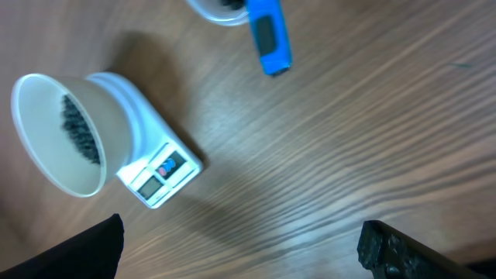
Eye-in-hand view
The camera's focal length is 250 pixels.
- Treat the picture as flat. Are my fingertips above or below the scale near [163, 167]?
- below
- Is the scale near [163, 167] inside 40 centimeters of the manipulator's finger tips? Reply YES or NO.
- YES
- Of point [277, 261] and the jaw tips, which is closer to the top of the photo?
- the jaw tips
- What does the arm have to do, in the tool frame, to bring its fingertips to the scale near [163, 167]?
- left: 12.6 centimeters; down: 12.4 centimeters; forward: 25.4 centimeters
